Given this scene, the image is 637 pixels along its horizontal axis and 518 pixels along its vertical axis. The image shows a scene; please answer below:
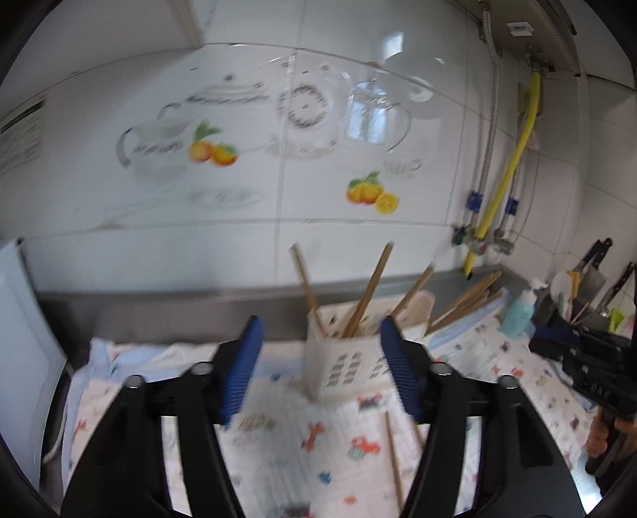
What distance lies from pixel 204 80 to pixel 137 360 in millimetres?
431

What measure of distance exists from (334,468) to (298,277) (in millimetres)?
295

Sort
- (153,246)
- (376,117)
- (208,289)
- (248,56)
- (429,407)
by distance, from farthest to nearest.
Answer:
(208,289)
(376,117)
(153,246)
(248,56)
(429,407)

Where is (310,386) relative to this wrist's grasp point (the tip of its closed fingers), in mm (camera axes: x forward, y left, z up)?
(184, 15, -147)

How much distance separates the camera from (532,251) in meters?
0.495

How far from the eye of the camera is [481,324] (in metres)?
0.513

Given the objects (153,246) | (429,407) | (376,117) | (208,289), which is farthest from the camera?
(208,289)

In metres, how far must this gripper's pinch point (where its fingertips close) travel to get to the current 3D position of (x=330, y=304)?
0.276

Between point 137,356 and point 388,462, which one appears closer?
point 388,462

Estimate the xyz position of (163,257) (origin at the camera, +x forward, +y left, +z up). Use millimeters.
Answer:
(306, 231, 0)

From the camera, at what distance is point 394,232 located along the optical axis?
1.378ft

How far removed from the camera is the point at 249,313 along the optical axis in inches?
14.26

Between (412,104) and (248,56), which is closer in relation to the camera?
(248,56)

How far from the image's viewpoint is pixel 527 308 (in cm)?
43.3

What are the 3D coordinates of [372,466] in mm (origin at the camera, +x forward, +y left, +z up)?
(225, -66, -267)

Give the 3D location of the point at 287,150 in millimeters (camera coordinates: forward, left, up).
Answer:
(303, 44, 142)

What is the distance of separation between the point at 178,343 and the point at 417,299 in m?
0.399

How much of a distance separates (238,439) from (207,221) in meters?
0.297

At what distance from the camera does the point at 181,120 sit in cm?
23.7

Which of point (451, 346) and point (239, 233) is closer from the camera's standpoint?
point (239, 233)

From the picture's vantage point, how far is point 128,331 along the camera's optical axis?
305 mm

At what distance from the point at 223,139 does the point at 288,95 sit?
0.338ft

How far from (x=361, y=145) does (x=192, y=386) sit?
35.1 cm

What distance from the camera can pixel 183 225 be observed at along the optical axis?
299 millimetres

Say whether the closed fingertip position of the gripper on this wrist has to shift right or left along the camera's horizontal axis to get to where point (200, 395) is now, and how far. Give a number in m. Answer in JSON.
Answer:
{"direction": "left", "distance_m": 0.038}

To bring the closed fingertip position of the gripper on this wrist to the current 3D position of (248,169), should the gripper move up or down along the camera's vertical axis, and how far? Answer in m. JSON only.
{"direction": "up", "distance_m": 0.150}

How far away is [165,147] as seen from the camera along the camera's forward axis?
0.245m
